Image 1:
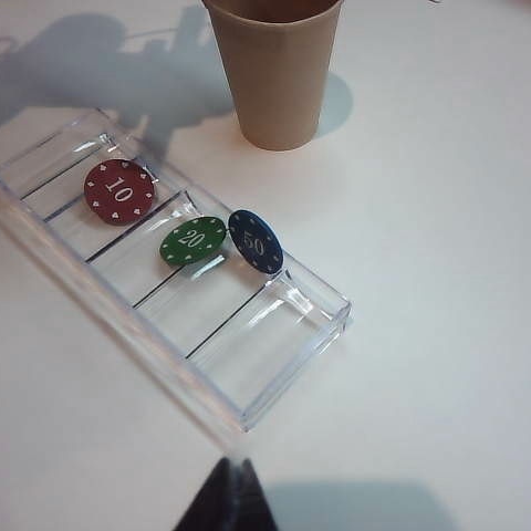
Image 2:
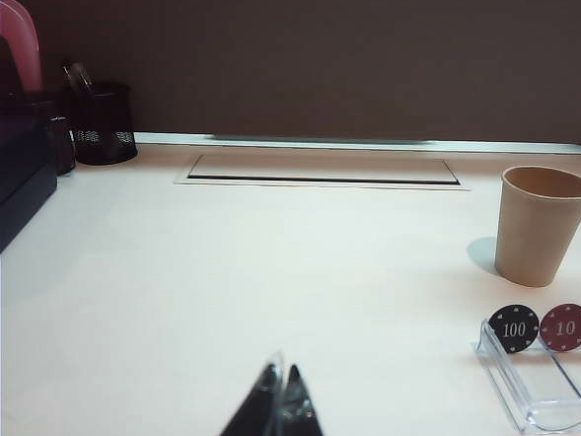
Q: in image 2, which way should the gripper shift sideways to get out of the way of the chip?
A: left
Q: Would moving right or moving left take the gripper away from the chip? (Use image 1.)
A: right
